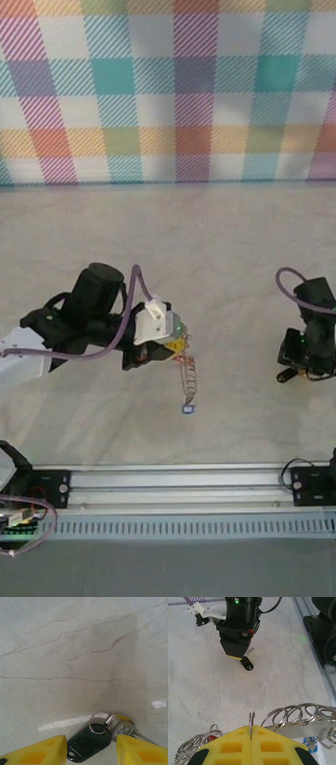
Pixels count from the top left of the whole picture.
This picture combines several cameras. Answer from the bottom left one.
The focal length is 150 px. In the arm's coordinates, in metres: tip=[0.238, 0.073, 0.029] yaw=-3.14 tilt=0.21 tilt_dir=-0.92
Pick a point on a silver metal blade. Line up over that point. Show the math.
Silver metal blade: at (139, 735)
Where the gripper would land: (93, 730)
Gap right in the image ≈ 0.034 m
Gap up in the image ≈ -0.006 m
Image right, in the arm's axes = (cos(yaw), sin(yaw)) = (cos(-3.14), sin(-3.14)) = (-1.000, -0.002)
Image up, in the arm's axes = (-sin(yaw), cos(yaw)) = (0.002, -1.000)
Move = gap right · image right + gap up · image up = 0.034 · (-1.000, -0.002) + (-0.006) · (0.002, -1.000) = (-0.034, 0.006) m
Target = tip + move = (0.238, 0.073) + (-0.034, 0.006) = (0.204, 0.079) m
Length of the move = √((-0.034)² + 0.006²) = 0.035 m
Lined up already (within 0.02 m)? 0.035 ≥ 0.02, so no
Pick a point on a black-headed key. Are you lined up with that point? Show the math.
Black-headed key: at (88, 742)
Where the gripper would land: (93, 730)
Gap right in the image ≈ -0.003 m
Gap up in the image ≈ -0.011 m
Image right, in the arm's axes = (cos(yaw), sin(yaw)) = (cos(-3.14), sin(-3.14)) = (-1.000, -0.002)
Image up, in the arm's axes = (-sin(yaw), cos(yaw)) = (0.002, -1.000)
Move = gap right · image right + gap up · image up = -0.003 · (-1.000, -0.002) + (-0.011) · (0.002, -1.000) = (0.003, 0.011) m
Target = tip + move = (0.238, 0.073) + (0.003, 0.011) = (0.241, 0.084) m
Length of the move = √(0.003² + 0.011²) = 0.011 m
Lined up (within 0.02 m)? 0.011 < 0.02, so yes
